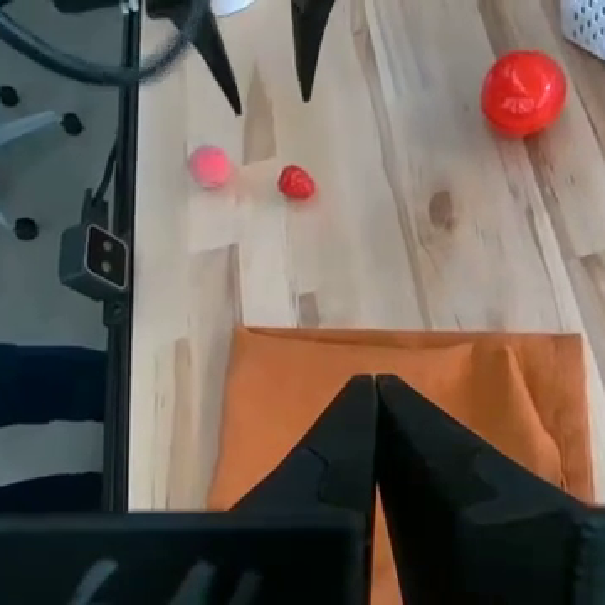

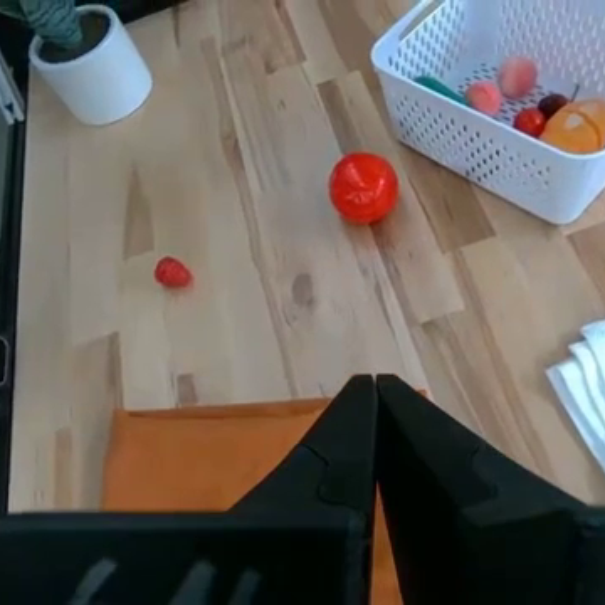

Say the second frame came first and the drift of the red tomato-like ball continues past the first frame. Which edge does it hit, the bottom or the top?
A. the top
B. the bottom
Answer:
A.
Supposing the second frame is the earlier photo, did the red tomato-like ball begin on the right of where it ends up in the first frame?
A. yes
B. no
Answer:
B.
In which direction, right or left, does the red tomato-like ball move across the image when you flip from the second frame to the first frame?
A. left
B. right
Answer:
B.
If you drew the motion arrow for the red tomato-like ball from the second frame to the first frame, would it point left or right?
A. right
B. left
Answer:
A.
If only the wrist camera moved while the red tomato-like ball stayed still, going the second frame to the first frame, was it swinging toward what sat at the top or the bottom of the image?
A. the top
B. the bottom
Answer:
B.
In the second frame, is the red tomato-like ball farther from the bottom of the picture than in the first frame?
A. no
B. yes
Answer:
A.
